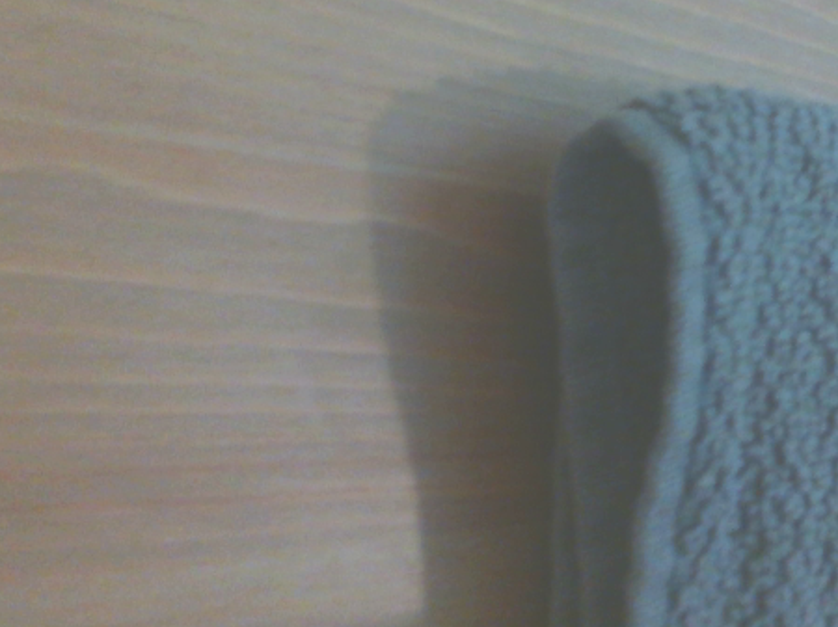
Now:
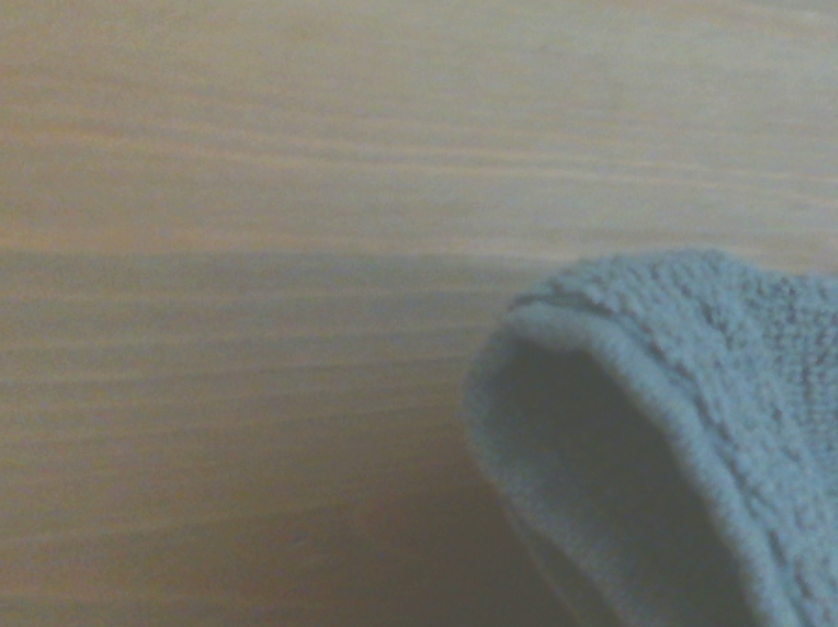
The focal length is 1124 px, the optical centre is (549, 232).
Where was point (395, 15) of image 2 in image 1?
out of view
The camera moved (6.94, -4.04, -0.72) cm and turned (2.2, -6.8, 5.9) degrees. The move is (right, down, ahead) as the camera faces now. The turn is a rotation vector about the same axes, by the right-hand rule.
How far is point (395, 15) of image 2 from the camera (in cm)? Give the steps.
Match in image 1: out of view, so can't triangulate
Estimated depth: about 19.8 cm
